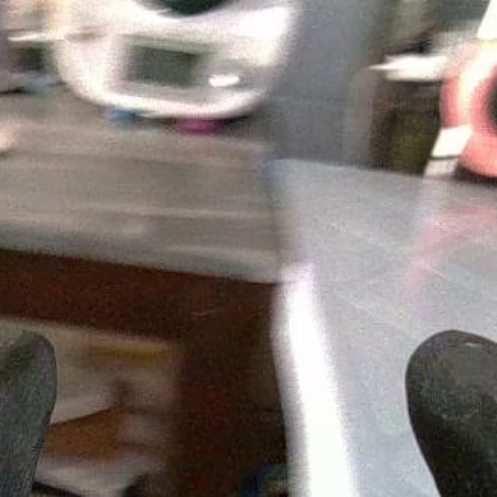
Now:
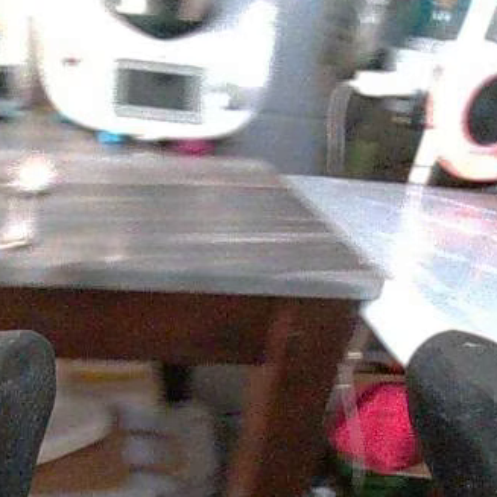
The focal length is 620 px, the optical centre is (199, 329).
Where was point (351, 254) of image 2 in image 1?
[273, 236]
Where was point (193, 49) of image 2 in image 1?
[209, 26]
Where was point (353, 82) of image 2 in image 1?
[382, 66]
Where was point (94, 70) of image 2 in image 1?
[107, 46]
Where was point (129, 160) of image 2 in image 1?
[125, 135]
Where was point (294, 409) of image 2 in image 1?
[207, 392]
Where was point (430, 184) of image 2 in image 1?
[447, 179]
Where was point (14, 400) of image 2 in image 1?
on the gripper
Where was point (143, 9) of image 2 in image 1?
out of view
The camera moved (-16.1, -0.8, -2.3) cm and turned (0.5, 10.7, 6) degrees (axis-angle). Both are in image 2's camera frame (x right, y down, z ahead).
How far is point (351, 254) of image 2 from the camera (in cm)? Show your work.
Match in image 1: (273, 236)
Lens distortion: small
Without the rotation = (273, 236) rotated by (-0.5, -10.7, -6) degrees = (147, 241)
Disparity in x = 147 - 351 = -204 px
Pixels from centre = 147 - 199 = -52 px
Depth = (focal length * move right - pixels from centre * move ahead) / disparity = (620 * (-16.1) - (-52) * (-2.3)) / (-204) = (-9982 - 119.6) / (-204) = -10101.6 / (-204) = 49.5 cm
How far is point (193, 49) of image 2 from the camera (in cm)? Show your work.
Match in image 1: (209, 26)
Lens distortion: small
Without the rotation = (209, 26) rotated by (-0.5, -10.7, -6) degrees = (60, 34)
Disparity in x = 60 - 193 = -133 px
Pixels from centre = 60 - 199 = -139 px
Depth = (focal length * move right - pixels from centre * move ahead) / disparity = (620 * (-16.1) - (-139) * (-2.3)) / (-133) = (-9982 - 319.7) / (-133) = -10301.7 / (-133) = 77.5 cm
